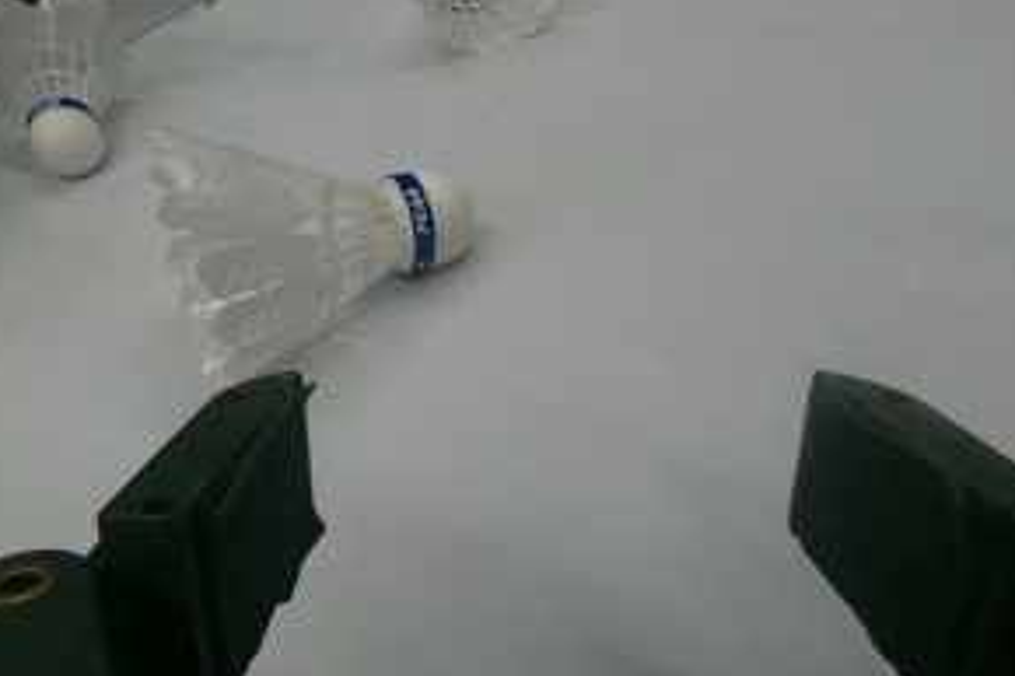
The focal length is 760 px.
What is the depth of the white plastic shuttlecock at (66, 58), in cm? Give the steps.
Real size ≈ 4.9 cm
Endpoints: (7, 98), (106, 32)
Apparent size = √((106 - 7)² + (98 - 32)²) = 119 px
Depth = focal length · real size / apparent size = 760 · 4.9 / 119 = 31.3 cm
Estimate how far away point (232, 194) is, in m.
0.169
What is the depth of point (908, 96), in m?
0.236
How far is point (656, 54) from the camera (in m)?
0.286
